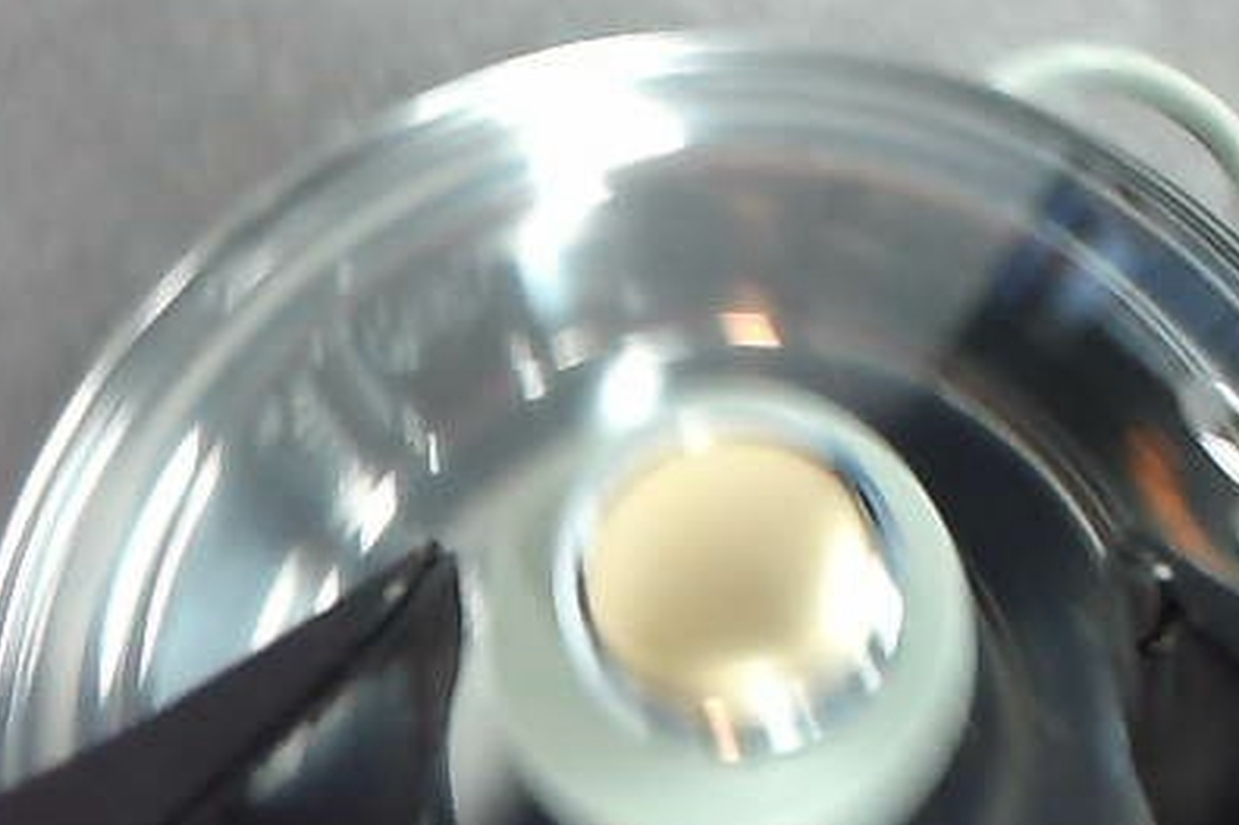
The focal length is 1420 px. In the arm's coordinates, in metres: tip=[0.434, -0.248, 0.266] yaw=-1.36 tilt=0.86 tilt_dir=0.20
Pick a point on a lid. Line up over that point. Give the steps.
Lid: pixel (826, 531)
Going straight down, the gripper lands at: (779, 711)
Error right in the image ≈ 0.007 m
Error up in the image ≈ 0.022 m
Image right, in the arm's axes = (cos(yaw), sin(yaw)) = (cos(-1.36), sin(-1.36)) = (0.209, -0.978)
Image up, in the arm's axes = (-sin(yaw), cos(yaw)) = (0.978, 0.209)
Move = error right × image right + error up × image up = 0.007 × (0.209, -0.978) + 0.022 × (0.978, 0.209) = (0.023, -0.002) m
Goal = tip + move = (0.434, -0.248) + (0.023, -0.002) = (0.457, -0.250) m
Length of the move = √(0.023² + (-0.002)²) = 0.023 m
Lined up already (within 0.02 m)? 0.023 ≥ 0.02, so no
